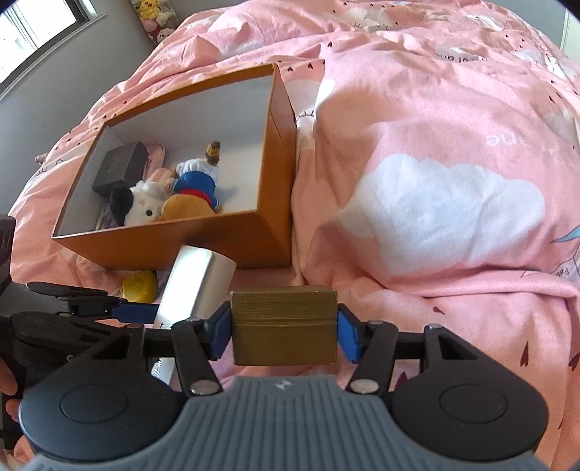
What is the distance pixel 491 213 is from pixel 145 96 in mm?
723

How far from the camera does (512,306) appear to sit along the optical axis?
0.128 m

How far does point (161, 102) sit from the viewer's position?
12.61 inches

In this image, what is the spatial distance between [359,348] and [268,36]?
67.6 centimetres

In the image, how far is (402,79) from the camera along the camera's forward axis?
9.94 inches

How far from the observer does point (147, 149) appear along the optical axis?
0.392 metres

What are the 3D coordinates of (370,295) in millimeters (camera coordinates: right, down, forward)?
(68, 40, 205)

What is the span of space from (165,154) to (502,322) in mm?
494

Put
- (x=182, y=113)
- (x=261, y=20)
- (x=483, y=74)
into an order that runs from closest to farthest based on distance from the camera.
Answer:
(x=483, y=74) < (x=182, y=113) < (x=261, y=20)

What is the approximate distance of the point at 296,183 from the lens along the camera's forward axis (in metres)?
0.307

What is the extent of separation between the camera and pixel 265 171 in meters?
0.211

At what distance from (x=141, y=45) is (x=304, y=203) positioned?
2140 millimetres

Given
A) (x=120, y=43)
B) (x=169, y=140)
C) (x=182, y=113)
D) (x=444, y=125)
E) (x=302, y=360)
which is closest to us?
(x=302, y=360)

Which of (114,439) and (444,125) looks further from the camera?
(444,125)

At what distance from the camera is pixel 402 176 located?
0.192 m

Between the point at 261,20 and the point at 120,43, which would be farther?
the point at 120,43

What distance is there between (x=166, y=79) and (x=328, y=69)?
1.513 feet

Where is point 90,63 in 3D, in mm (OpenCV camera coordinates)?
(-1216, -1134, 1077)

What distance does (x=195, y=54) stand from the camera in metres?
0.553

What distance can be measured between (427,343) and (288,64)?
0.466 meters

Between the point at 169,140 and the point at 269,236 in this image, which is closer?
the point at 269,236

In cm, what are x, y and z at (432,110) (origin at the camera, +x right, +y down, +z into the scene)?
(15.3, -13.9, 22.7)

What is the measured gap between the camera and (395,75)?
0.255m
